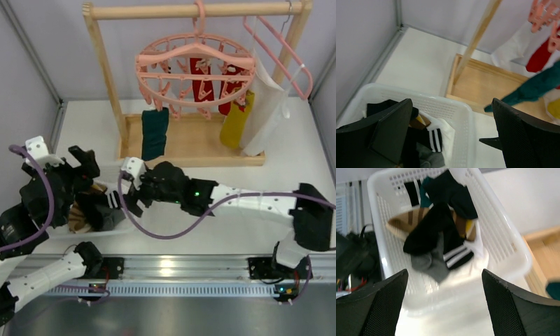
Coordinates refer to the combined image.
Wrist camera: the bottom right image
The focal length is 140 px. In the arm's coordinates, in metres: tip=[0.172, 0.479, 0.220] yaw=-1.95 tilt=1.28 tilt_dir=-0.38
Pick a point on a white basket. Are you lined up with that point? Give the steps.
White basket: at (504, 238)
Going straight down, the gripper lands at: (444, 292)
Error right in the picture ≈ 0.128 m
Error up in the picture ≈ 0.107 m
Picture right, in the arm's axes = (cos(yaw), sin(yaw)) = (cos(-1.95), sin(-1.95)) = (-0.370, -0.929)
Picture up, in the arm's axes = (-sin(yaw), cos(yaw)) = (0.929, -0.370)
Move = error right × picture right + error up × picture up = 0.128 × (-0.370, -0.929) + 0.107 × (0.929, -0.370) = (0.052, -0.159) m
New position = tip + move = (0.172, 0.479) + (0.052, -0.159) = (0.224, 0.320) m
Distance to move = √(0.052² + (-0.159)²) = 0.167 m
Lined up (within 0.02 m)? 0.167 ≥ 0.02, so no
